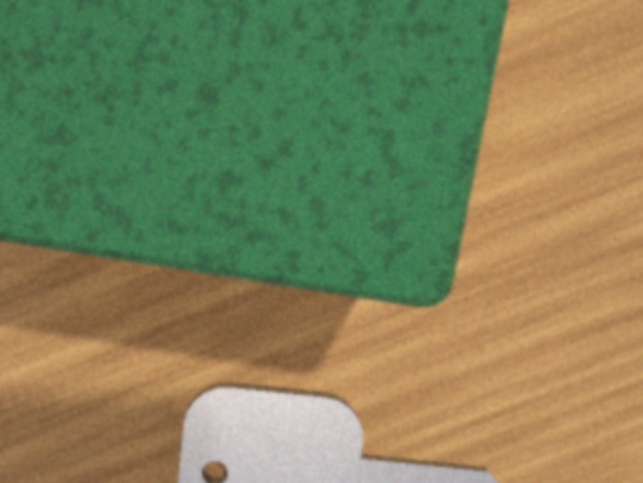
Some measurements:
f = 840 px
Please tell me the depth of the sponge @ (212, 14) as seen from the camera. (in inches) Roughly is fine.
3 in
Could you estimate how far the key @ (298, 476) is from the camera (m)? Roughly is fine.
0.13 m
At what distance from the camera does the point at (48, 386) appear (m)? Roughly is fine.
0.13 m
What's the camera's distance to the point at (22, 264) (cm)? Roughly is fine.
12 cm
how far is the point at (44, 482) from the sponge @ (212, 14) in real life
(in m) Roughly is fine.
0.08 m
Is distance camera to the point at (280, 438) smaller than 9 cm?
no
